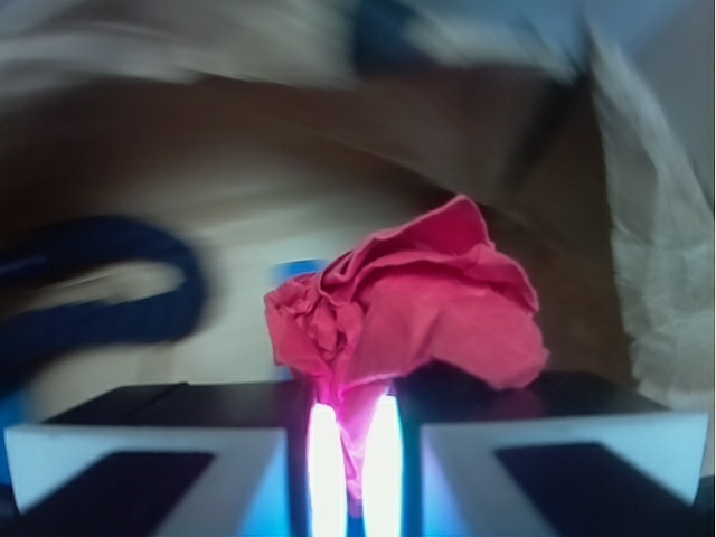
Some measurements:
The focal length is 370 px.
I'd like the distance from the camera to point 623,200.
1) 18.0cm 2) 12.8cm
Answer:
1
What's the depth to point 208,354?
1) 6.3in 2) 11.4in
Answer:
1
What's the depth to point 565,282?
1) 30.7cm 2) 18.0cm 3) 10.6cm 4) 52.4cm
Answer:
2
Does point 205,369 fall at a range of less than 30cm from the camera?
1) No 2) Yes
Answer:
2
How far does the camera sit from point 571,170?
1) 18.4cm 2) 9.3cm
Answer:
1
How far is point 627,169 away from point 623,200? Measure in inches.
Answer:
0.6in
